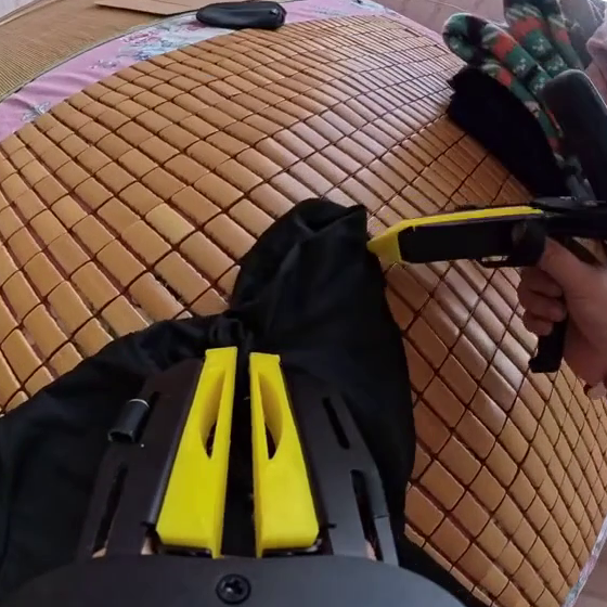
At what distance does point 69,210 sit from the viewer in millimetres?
223

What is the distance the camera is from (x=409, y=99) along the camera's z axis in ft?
1.395

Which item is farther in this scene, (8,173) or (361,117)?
(361,117)

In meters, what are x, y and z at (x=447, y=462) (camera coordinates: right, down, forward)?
(0.127, 0.126, 0.223)

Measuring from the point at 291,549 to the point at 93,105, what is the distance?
18.20 inches

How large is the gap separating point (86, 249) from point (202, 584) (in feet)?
0.854

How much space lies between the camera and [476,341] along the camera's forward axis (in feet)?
0.903

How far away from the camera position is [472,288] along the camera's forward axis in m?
0.299

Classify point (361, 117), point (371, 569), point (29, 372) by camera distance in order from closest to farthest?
1. point (371, 569)
2. point (29, 372)
3. point (361, 117)

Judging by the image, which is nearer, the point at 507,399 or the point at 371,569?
the point at 371,569

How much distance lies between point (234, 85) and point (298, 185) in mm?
197

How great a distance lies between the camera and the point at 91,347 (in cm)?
18.6

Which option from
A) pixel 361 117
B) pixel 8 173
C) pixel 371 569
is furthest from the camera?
pixel 361 117

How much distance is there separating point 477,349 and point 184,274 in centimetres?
27.2

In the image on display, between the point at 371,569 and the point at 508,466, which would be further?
the point at 508,466

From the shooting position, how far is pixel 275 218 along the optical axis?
10.46 inches

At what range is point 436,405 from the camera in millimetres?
239

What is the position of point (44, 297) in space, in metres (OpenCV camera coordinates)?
(-0.205, -0.013, 0.189)

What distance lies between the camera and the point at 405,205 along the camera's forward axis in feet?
1.036

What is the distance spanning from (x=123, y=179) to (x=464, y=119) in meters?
0.483

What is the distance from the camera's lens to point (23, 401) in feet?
0.507

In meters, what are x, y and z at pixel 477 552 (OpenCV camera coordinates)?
(0.174, 0.212, 0.198)

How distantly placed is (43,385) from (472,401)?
357mm
